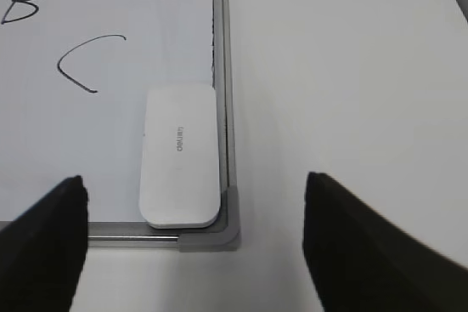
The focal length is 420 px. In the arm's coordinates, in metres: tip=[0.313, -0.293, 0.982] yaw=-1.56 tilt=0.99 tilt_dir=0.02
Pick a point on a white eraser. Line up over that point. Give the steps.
White eraser: at (180, 157)
Spot straight below the gripper: (193, 309)
Error right in the picture ~ -0.010 m
Error up in the picture ~ 0.107 m
Picture right, in the arm's axes = (cos(yaw), sin(yaw)) = (cos(-1.56), sin(-1.56)) = (0.011, -1.000)
Picture up, in the arm's axes = (-sin(yaw), cos(yaw)) = (1.000, 0.011)
Move = error right * picture right + error up * picture up = -0.010 * (0.011, -1.000) + 0.107 * (1.000, 0.011) = (0.107, 0.011) m
Goal = tip + move = (0.313, -0.293) + (0.107, 0.011) = (0.420, -0.282) m
Distance to move = sqrt(0.107**2 + 0.011**2) = 0.108 m
Lined up already (within 0.02 m)? 0.108 >= 0.02, so no
